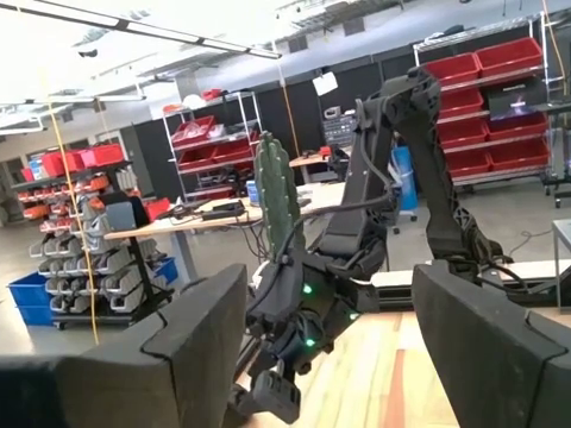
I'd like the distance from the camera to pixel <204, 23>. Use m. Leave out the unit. 4.6
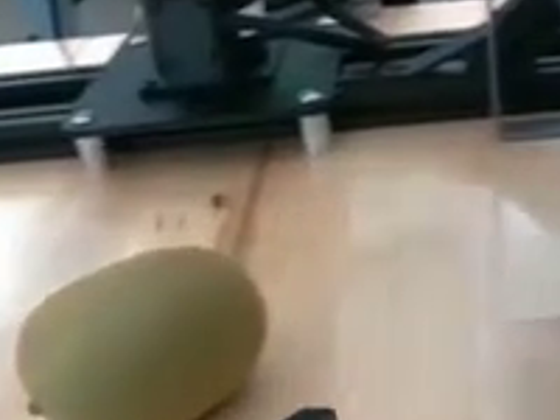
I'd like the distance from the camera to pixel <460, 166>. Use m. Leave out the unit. 0.4
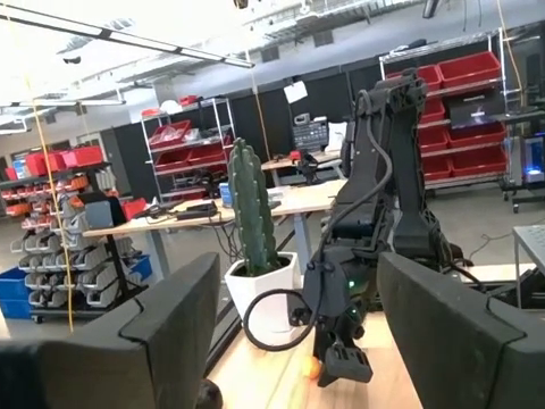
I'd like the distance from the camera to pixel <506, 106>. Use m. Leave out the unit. 3.7
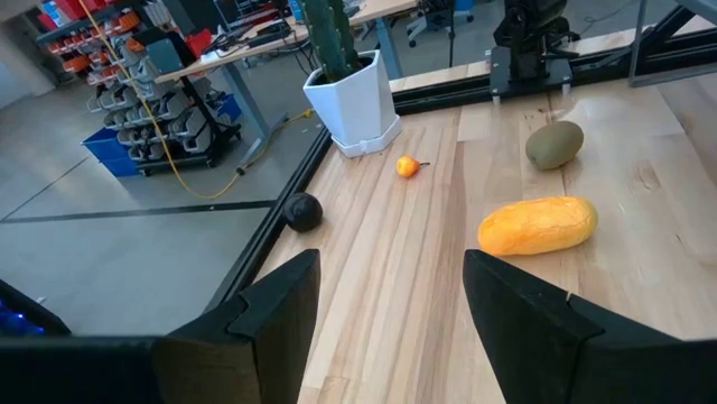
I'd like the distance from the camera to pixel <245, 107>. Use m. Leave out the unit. 2.8
